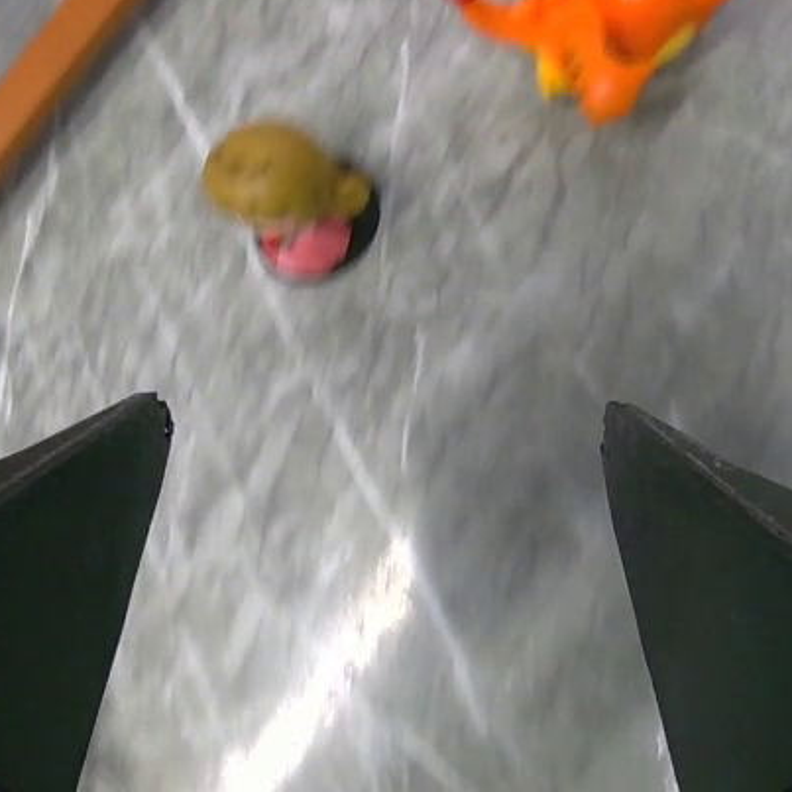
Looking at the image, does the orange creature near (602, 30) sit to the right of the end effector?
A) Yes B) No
A
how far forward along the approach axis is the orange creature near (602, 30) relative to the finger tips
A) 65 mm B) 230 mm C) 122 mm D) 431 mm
C
